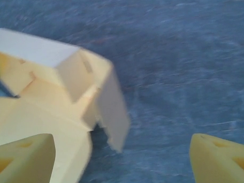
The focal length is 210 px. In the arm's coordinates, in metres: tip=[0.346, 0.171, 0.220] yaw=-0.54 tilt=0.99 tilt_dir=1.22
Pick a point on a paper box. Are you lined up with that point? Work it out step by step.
Paper box: pixel (49, 93)
Where the gripper would land if it went straight down: (168, 168)
Offset right in the image ≈ -0.158 m
Offset up in the image ≈ 0.100 m
Image right, in the arm's axes = (cos(yaw), sin(yaw)) = (cos(-0.54), sin(-0.54)) = (0.858, -0.514)
Image up, in the arm's axes = (-sin(yaw), cos(yaw)) = (0.514, 0.858)
Move = offset right · image right + offset up · image up = -0.158 · (0.858, -0.514) + 0.100 · (0.514, 0.858) = (-0.084, 0.167) m
New position = tip + move = (0.346, 0.171) + (-0.084, 0.167) = (0.262, 0.338) m
Length of the move = √((-0.084)² + 0.167²) = 0.187 m
Lined up (within 0.02 m)? 0.187 ≥ 0.02, so no
